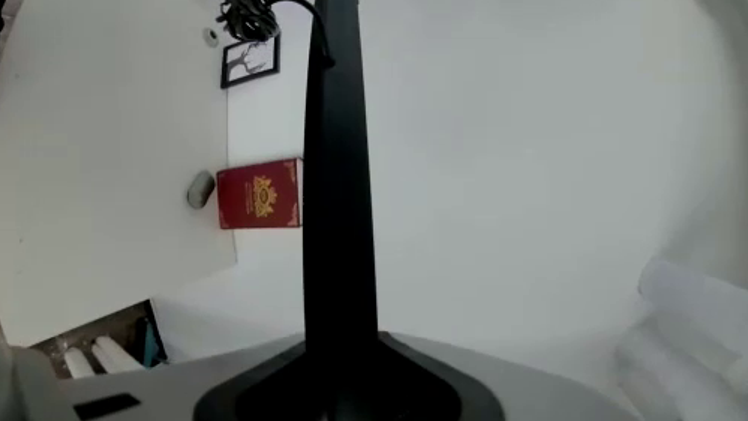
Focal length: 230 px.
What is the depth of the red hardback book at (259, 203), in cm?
61.0
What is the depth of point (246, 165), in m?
0.572
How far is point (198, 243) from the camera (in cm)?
53.1
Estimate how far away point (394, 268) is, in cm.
55.3
